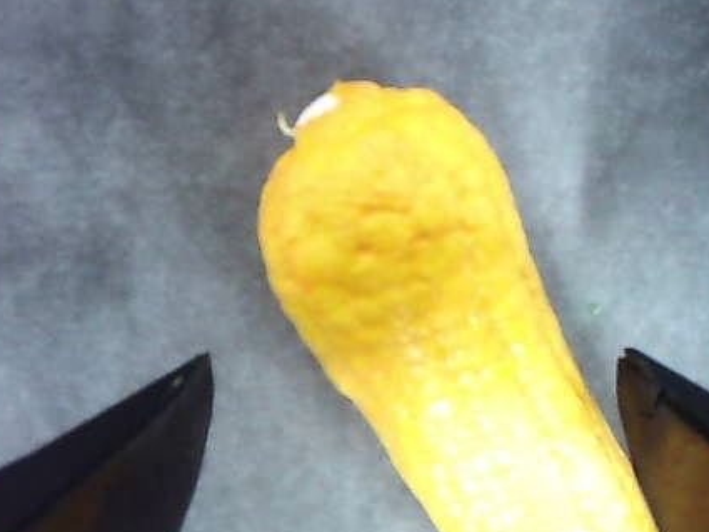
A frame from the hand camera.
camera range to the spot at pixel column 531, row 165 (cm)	16
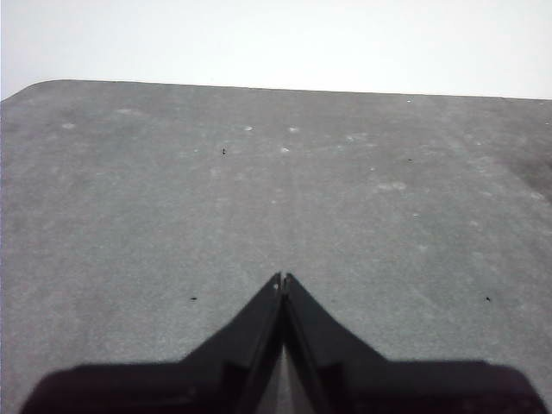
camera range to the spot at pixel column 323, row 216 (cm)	37
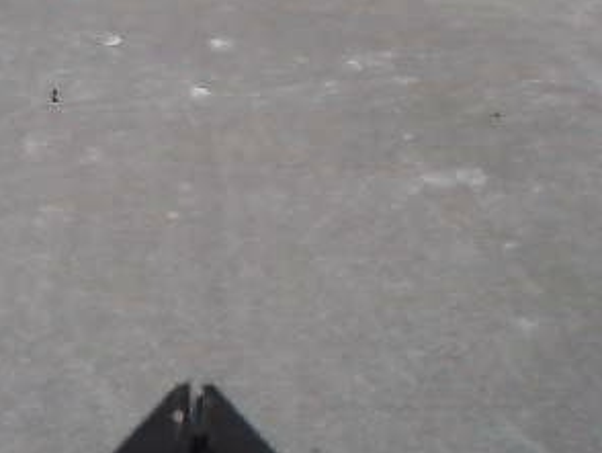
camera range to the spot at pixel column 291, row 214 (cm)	40
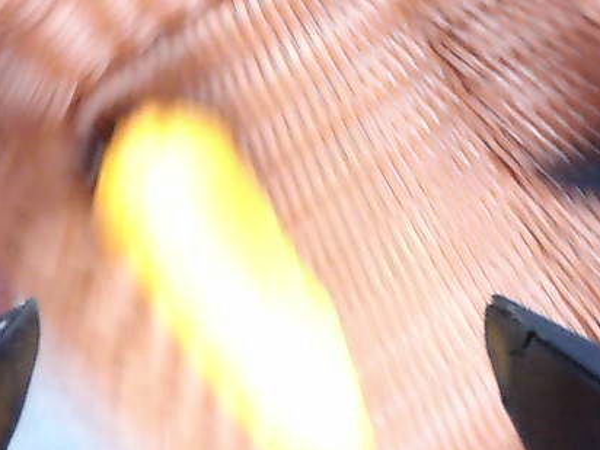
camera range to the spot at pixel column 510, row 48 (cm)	27
